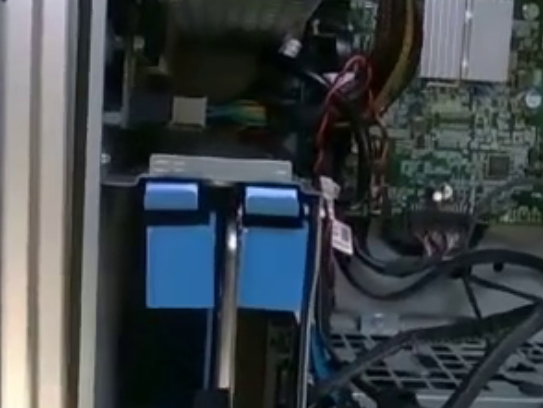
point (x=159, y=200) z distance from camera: 9 inches
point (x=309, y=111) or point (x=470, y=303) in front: point (x=309, y=111)
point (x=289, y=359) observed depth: 9 inches
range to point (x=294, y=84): 12 inches
